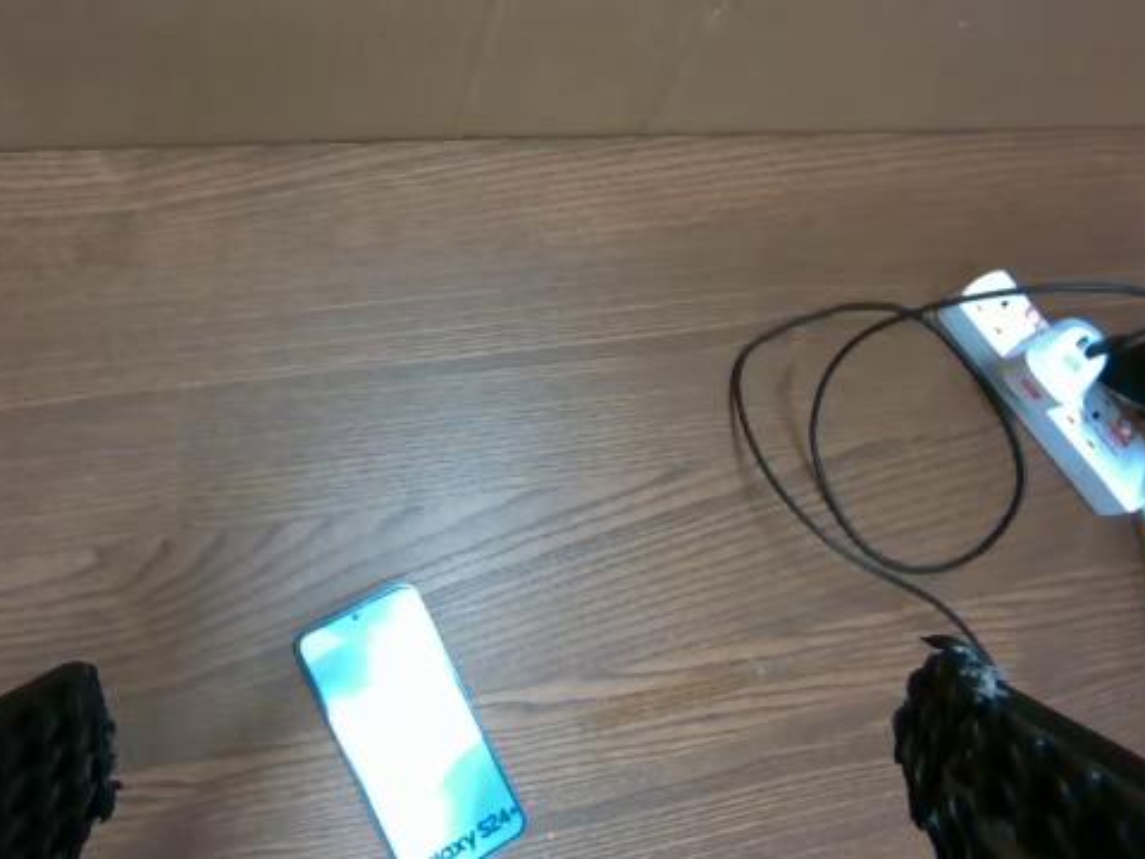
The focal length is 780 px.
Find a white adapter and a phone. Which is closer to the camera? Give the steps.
White adapter: at (1024, 349), depth: about 56.2 cm
Phone: at (442, 800), depth: about 43.7 cm
Comparison: 43.7 < 56.2
Closer to the camera: phone
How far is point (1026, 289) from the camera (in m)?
0.60
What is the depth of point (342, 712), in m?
0.44
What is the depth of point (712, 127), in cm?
59.7
